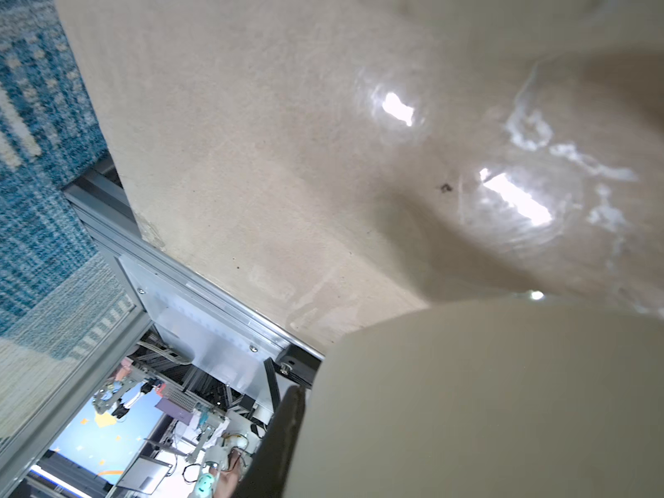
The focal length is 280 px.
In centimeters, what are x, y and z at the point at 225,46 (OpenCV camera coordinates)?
(-2.9, -5.2, 7.6)

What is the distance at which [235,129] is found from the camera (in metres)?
0.10

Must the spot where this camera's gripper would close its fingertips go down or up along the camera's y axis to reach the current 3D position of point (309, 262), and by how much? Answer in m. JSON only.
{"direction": "up", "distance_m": 0.042}

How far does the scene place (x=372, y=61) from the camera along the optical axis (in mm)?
62

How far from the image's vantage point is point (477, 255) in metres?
0.09

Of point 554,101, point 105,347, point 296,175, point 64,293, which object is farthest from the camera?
point 105,347

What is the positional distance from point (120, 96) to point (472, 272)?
0.14 m

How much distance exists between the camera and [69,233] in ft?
0.89

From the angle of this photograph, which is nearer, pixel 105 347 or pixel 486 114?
pixel 486 114

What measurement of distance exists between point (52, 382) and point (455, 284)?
546 mm

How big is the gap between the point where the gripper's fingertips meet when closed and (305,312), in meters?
0.10

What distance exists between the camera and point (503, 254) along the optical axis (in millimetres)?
83

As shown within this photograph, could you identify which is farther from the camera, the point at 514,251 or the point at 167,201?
the point at 167,201

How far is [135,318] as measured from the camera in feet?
1.51

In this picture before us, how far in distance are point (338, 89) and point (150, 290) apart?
34.9 cm

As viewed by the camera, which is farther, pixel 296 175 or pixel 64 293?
pixel 64 293

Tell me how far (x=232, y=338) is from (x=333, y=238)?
27.3 centimetres

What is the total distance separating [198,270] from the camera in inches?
8.72

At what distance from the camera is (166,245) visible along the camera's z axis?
208mm

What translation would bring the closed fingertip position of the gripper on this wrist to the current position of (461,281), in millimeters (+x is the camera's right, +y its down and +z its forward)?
(44, -37, 4)

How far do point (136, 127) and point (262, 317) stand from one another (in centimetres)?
15.6

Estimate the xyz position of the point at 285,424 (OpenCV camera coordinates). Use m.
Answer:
(-0.012, 0.042, 0.074)

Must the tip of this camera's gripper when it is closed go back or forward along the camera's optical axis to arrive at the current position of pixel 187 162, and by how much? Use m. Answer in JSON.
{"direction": "forward", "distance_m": 0.024}

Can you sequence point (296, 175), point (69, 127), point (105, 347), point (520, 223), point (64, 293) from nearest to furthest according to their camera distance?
point (520, 223) → point (296, 175) → point (69, 127) → point (64, 293) → point (105, 347)

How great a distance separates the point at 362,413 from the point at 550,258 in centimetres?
6.5

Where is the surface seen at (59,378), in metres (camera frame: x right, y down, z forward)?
(-0.380, 0.170, 0.406)

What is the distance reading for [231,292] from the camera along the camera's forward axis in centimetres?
22.3
